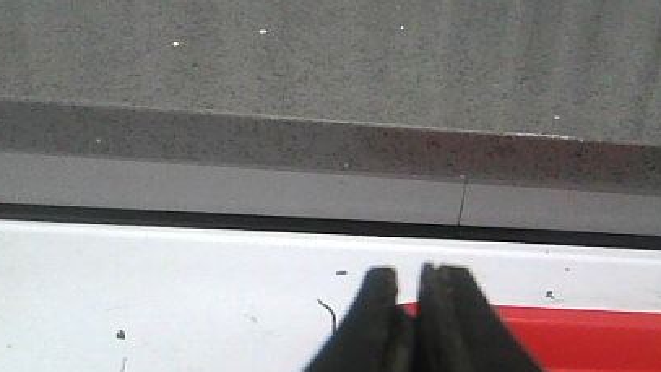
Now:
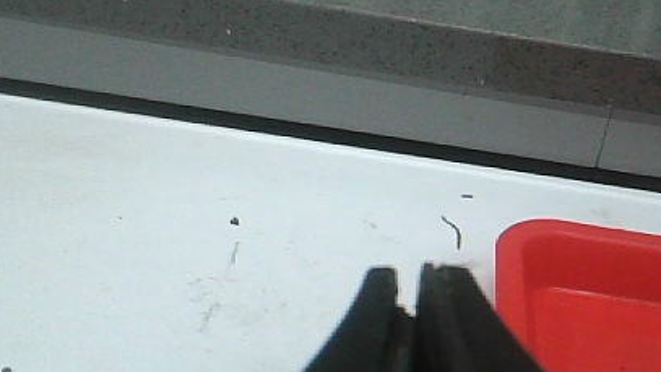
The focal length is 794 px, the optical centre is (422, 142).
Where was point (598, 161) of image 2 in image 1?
[460, 219]
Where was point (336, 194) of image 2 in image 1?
[218, 288]
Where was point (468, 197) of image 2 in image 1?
[342, 273]
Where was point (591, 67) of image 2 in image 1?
[443, 145]
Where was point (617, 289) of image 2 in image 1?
hidden
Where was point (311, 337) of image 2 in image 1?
out of view
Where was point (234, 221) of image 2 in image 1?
[120, 335]
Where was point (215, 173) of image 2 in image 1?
[98, 281]
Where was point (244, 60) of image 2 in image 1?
[117, 164]
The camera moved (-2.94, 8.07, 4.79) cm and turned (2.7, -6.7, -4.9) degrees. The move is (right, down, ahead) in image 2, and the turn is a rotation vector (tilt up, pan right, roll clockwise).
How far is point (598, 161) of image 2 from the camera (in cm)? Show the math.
Match in image 1: (460, 219)
Lens distortion: small
Corrected for the turn = (460, 219) rotated by (-2.7, 6.7, 4.9) degrees = (546, 265)
Shift in y = 265 − 161 = 104 px
Pixels from centre = 265 − 142 = 123 px
Depth = (focal length × move down − pixels from centre × move ahead) ÷ shift = (794 × 8.07 − 123 × 4.79) ÷ 104 = (6407.58 − 589.17) ÷ 104 = 5818.41 ÷ 104 = 55.9 cm
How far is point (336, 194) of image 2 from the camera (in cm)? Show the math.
Match in image 1: (218, 288)
Lens distortion: small
Corrected for the turn = (218, 288) rotated by (-2.7, 6.7, 4.9) degrees = (300, 309)
Shift in y = 309 − 194 = 115 px
Pixels from centre = 309 − 142 = 167 px
Depth = (focal length × move down − pixels from centre × move ahead) ÷ shift = (794 × 8.07 − 167 × 4.79) ÷ 115 = (6407.58 − 799.93) ÷ 115 = 5607.65 ÷ 115 = 48.8 cm
